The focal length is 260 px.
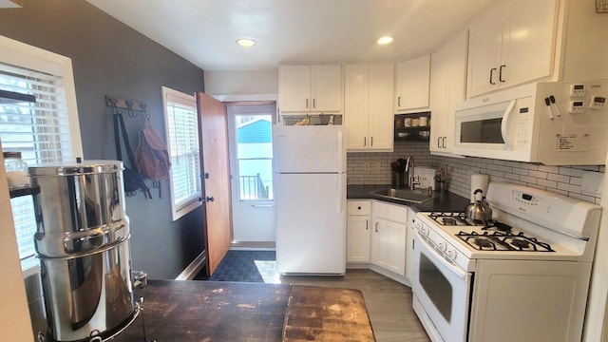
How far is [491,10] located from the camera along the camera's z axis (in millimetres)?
1745

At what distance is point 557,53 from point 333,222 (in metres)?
2.03

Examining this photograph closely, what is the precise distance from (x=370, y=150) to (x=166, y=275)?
2.48 m

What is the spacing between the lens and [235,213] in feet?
12.2

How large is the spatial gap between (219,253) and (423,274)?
2.23 metres

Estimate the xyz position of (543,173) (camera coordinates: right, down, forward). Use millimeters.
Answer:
(1584, 16, 1727)

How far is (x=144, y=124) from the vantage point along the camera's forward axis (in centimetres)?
212

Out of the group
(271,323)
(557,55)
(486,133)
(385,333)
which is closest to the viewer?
(271,323)

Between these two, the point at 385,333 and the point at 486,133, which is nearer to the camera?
the point at 486,133

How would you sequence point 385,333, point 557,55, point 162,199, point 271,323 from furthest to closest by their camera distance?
point 162,199
point 385,333
point 557,55
point 271,323

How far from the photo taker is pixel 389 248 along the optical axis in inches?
107

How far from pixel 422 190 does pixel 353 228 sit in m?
0.89

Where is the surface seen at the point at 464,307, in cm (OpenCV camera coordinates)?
(92, 79, 151)

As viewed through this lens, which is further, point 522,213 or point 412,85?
point 412,85

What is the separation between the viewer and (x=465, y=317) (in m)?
1.51

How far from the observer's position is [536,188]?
1.76 m

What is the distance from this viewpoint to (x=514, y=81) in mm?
1574

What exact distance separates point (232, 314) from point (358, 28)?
6.82ft

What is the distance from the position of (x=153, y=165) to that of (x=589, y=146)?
2.77m

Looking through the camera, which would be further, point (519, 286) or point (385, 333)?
point (385, 333)

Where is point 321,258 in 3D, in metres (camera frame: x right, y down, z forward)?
(0.19, 0.93, 2.77)

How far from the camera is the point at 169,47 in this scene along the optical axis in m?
2.46

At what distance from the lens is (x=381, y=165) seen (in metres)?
3.29
